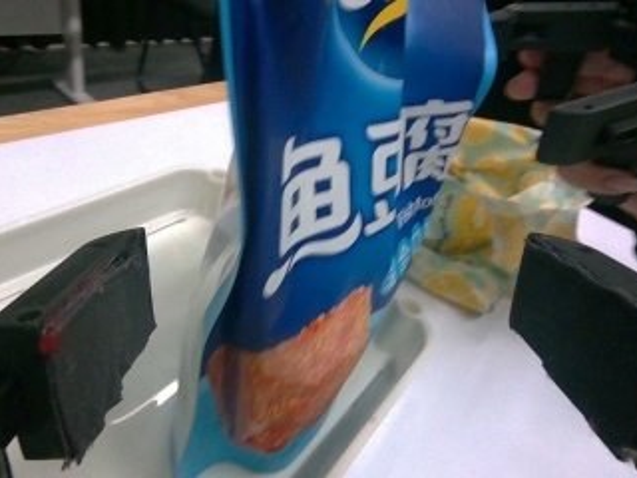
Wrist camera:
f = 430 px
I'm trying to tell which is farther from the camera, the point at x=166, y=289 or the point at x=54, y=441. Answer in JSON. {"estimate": "point at x=166, y=289"}
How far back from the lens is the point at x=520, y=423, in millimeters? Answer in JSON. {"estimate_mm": 263}
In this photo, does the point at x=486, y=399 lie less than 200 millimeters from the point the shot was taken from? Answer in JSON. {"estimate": false}
